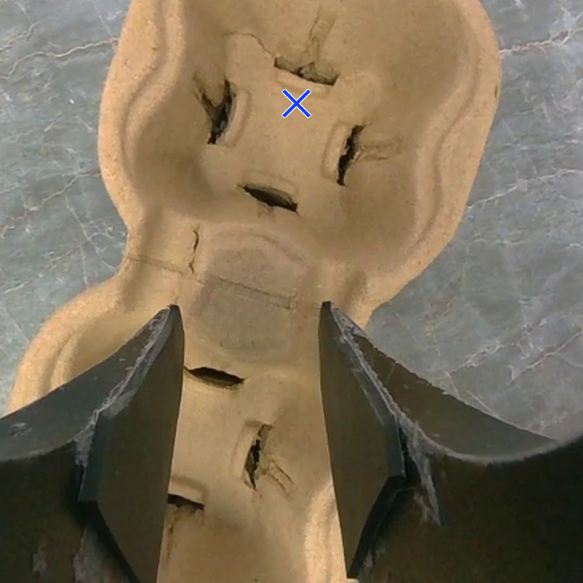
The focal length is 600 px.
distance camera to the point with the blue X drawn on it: 0.21 m
